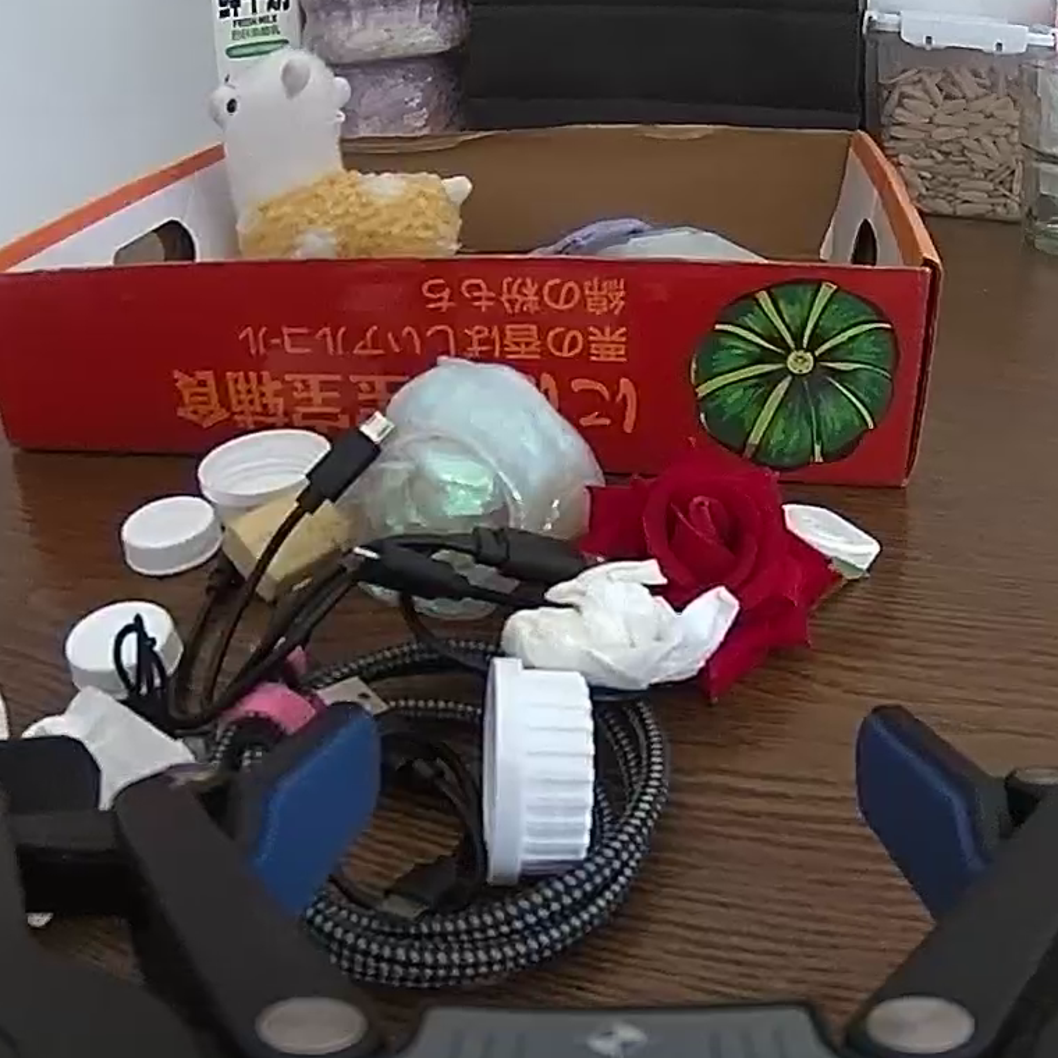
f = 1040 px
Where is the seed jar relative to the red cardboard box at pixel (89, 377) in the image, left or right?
Right

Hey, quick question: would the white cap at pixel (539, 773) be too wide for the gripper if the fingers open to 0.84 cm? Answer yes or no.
Yes

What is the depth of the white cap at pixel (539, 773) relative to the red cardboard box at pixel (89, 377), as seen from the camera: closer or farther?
Closer

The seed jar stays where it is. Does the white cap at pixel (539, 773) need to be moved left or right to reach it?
Right

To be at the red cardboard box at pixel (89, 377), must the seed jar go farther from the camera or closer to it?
Closer

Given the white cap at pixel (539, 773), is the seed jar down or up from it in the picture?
Up

